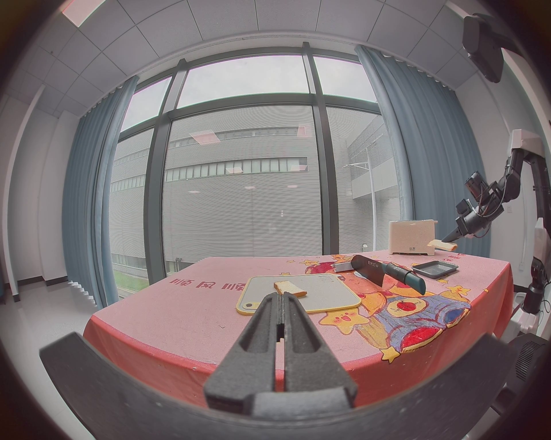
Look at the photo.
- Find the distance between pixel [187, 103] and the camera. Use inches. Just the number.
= 47
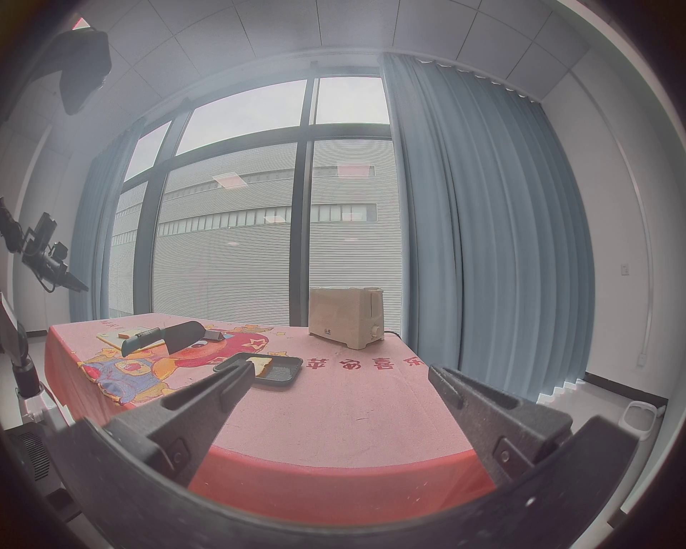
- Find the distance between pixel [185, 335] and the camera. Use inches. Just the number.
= 15
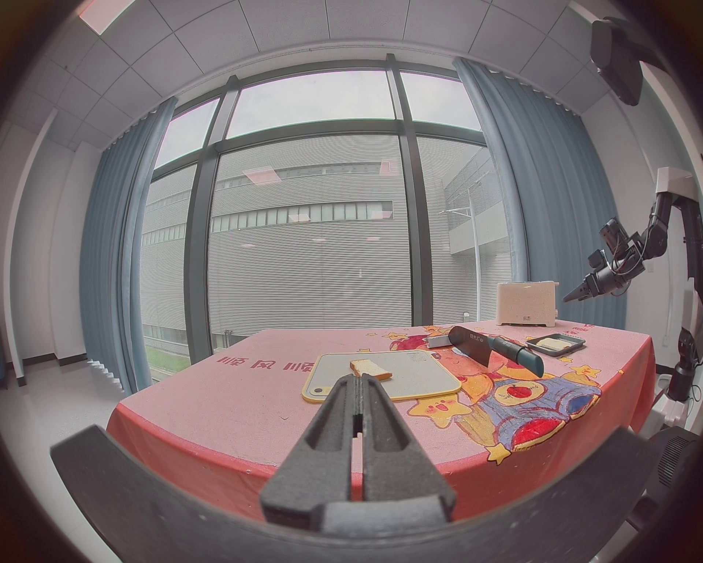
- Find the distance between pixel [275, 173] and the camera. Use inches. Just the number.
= 46
